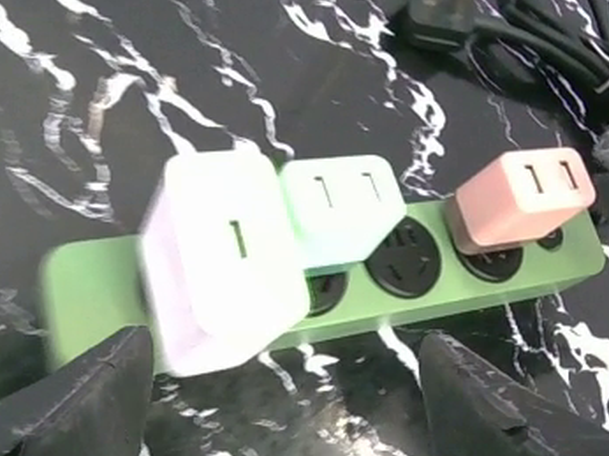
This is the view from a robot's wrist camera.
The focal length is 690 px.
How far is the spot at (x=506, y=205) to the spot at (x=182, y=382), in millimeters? 140
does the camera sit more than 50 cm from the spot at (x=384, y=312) No
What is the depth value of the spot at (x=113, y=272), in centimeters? 23.6
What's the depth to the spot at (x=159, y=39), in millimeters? 317
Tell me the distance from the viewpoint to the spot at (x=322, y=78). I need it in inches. 13.5
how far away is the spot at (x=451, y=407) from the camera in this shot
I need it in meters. 0.123
